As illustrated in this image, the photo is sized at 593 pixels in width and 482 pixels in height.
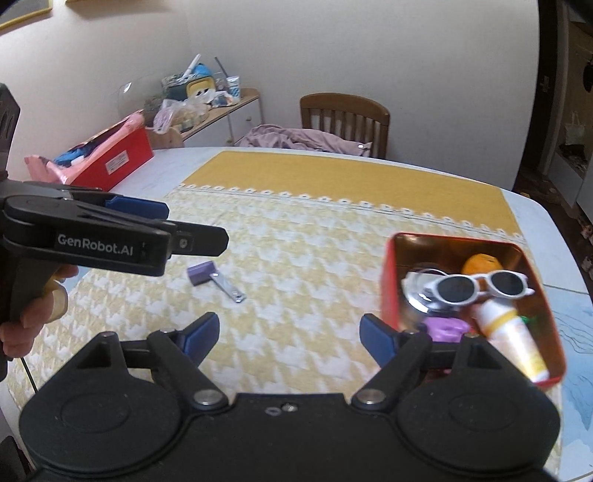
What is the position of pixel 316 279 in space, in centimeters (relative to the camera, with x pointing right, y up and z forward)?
(3.2, -3.2, 33.6)

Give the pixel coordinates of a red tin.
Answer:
[387, 282]

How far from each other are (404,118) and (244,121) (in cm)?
70.3

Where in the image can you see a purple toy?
[445,328]

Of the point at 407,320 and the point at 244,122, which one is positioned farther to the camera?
the point at 244,122

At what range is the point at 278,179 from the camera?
0.528m

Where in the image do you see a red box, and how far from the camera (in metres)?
(111, 159), 0.597 metres

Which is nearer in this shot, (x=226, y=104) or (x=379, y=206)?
(x=379, y=206)

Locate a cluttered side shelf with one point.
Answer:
(200,100)

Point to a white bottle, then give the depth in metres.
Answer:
(512, 334), 0.192 metres

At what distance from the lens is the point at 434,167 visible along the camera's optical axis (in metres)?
1.129

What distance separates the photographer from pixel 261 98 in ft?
3.894

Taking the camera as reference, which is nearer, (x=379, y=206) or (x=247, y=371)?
(x=247, y=371)

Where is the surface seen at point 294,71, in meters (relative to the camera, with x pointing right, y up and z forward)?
(0.016, 0.821, 1.050)

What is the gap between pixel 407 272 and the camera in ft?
1.016

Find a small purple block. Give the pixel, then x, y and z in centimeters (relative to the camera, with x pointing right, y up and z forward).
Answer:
(201, 273), at (-11.3, -2.5, 33.8)

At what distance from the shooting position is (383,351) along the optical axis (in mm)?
103

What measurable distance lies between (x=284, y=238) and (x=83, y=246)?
0.318 m

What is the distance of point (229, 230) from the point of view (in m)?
0.424

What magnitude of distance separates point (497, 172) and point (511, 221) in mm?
916

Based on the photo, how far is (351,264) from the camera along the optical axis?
1.145 feet

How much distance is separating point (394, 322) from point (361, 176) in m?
0.367

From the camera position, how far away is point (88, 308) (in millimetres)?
322
